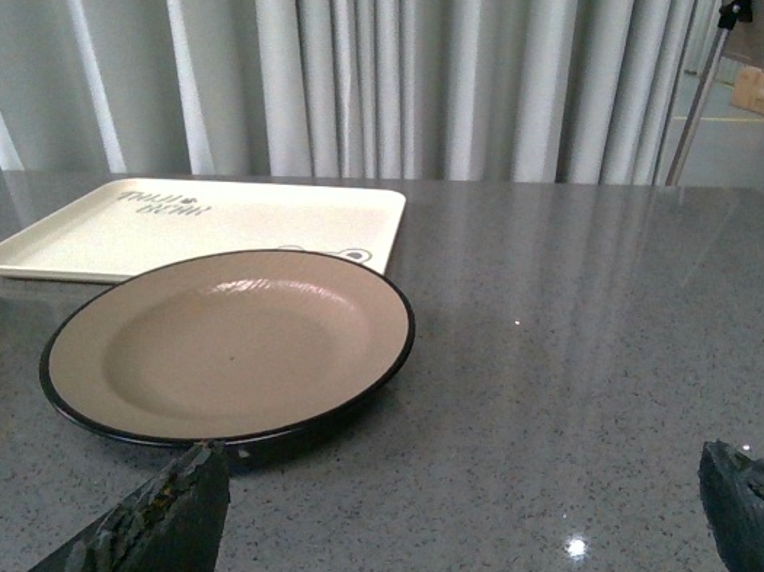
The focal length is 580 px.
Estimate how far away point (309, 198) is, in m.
0.716
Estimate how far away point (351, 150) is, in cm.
78.8
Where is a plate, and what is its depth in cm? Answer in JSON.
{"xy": [235, 348], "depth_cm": 39.9}
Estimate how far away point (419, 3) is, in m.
0.693
